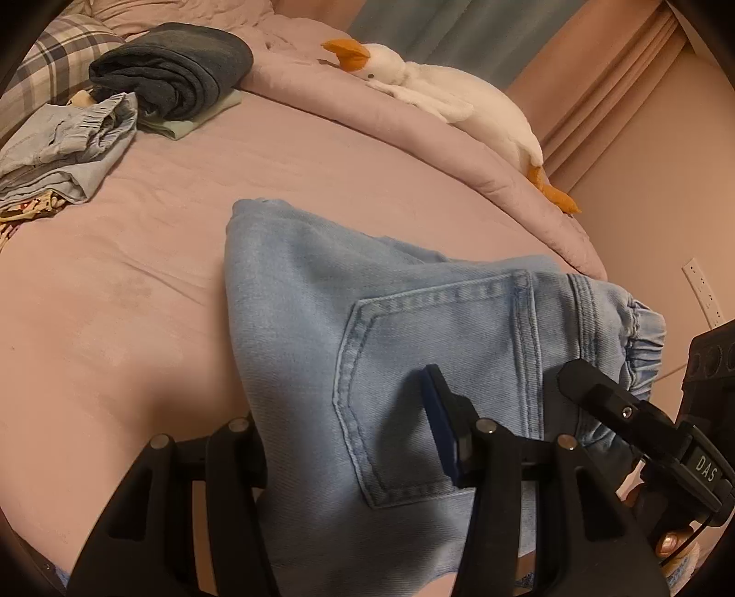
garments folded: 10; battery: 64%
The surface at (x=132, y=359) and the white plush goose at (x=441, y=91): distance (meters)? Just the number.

0.768

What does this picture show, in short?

It shows a gripper's view of a light blue denim garment over a pink bed, with folded clothes and a plush bird nearby.

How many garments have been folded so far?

10 garments have been folded so far.

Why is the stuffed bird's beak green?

It's not green; it's orange.

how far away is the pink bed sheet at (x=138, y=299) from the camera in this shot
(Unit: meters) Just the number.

0.141

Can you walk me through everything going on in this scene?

Black gripper jaws are in front of a light blue denim garment held over a bed with pink bedding. Folded clothes sit near a plaid pillow at the upper left, and a white plush bird with an orange beak and feet lies along the far side. Behind it are curtains and a plain wall with a socket strip.

